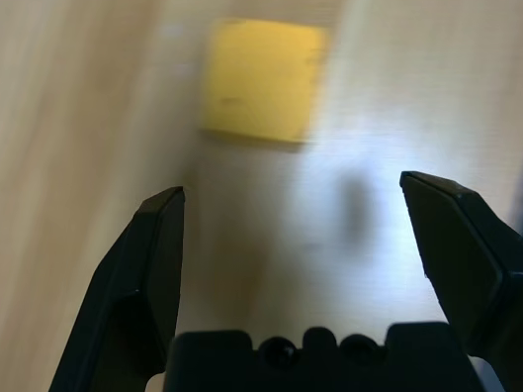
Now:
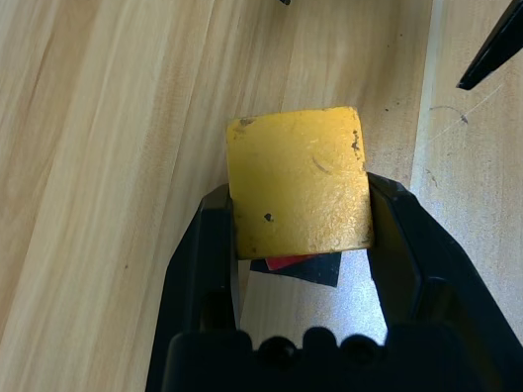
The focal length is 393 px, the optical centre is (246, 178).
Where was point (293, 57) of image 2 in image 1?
out of view
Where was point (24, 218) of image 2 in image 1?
out of view
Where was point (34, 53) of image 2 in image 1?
out of view
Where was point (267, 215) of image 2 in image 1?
moved
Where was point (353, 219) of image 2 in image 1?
moved
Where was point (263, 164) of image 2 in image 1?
moved
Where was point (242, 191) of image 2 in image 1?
moved
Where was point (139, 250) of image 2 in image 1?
out of view
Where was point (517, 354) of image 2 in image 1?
on the gripper
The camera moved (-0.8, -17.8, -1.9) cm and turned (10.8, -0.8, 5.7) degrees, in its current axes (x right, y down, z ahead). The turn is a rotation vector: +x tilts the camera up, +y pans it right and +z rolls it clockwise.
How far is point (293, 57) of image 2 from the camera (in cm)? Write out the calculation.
Match in image 1: out of view, so can't triangulate
Depth ≈ 24.1 cm
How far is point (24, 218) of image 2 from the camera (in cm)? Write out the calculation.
Match in image 1: out of view, so can't triangulate
Depth ≈ 23.9 cm
